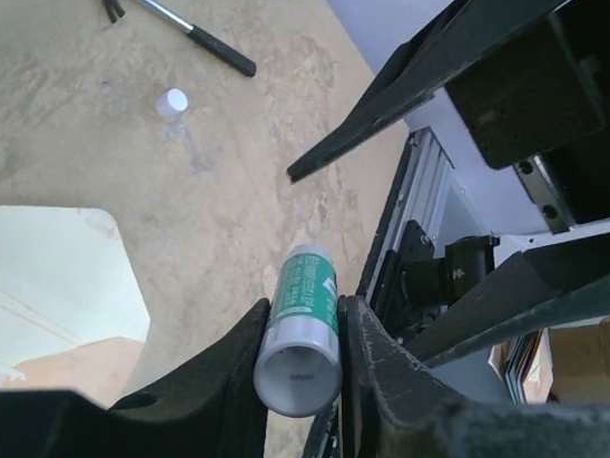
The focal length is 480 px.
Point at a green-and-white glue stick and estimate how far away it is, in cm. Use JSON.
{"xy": [302, 327], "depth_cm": 10.8}
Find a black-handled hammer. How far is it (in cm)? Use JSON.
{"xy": [178, 20], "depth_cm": 43.8}
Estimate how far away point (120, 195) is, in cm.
37.3
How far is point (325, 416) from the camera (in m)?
0.502
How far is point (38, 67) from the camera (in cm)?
34.2
